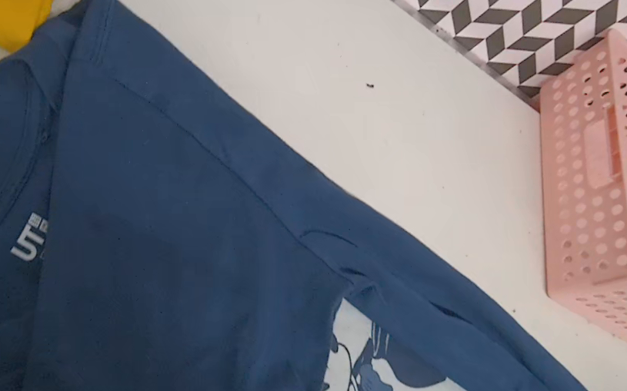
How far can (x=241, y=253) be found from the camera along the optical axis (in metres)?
0.33

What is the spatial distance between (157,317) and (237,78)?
0.614ft

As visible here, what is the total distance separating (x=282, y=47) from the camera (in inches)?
17.03

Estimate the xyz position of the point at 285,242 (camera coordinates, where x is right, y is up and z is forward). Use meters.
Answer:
(-0.021, -0.031, 0.353)

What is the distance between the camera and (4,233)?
23.7 centimetres

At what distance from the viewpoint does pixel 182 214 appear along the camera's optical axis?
1.024 feet

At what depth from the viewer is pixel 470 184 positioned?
532mm

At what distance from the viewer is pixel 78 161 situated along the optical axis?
0.27 metres

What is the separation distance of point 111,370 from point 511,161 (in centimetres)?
46.9

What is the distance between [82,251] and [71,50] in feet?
0.36

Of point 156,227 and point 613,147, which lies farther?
point 613,147

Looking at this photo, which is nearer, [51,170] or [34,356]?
[34,356]

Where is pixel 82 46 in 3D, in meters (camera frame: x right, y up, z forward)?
(-0.134, 0.081, 0.285)

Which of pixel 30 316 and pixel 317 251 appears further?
pixel 317 251

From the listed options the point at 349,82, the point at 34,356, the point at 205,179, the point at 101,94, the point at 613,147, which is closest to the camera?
the point at 34,356

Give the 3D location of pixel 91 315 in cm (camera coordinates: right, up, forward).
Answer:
(-11.8, -6.0, 25.4)

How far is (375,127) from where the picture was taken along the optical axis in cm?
47.2

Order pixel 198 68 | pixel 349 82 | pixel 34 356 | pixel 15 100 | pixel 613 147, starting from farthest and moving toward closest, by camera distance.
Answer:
pixel 613 147 → pixel 349 82 → pixel 198 68 → pixel 15 100 → pixel 34 356

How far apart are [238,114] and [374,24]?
0.708 ft

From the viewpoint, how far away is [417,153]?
1.630ft

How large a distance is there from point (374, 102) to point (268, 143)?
5.87 inches

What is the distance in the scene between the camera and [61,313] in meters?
0.24

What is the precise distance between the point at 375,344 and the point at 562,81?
0.36m
